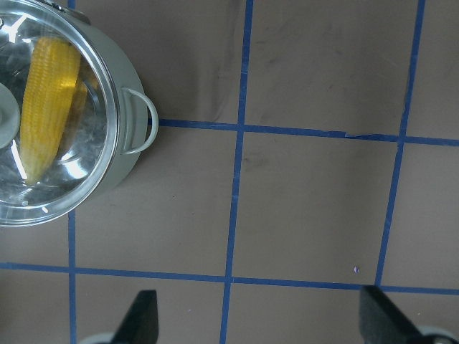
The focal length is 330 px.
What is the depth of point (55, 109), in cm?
38.9
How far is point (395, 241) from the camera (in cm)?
51.4
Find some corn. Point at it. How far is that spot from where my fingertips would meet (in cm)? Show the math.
Where the fingertips would meet: pixel (256, 294), depth ≈ 16.0 cm
Corn: pixel (54, 64), depth ≈ 37.3 cm
Ahead = object depth - fingertip depth = 37.3 - 16.0 = 21.3 cm
Right of the fingertips ≈ -21.3 cm
Down from the fingertips ≈ -18.0 cm
Distance = √(ahead² + right² + down²) = √(21.3² + (-21.3)² + (-18.0)²) = 35.1 cm
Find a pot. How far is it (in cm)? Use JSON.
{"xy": [74, 102], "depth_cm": 41.0}
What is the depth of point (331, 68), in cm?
46.5
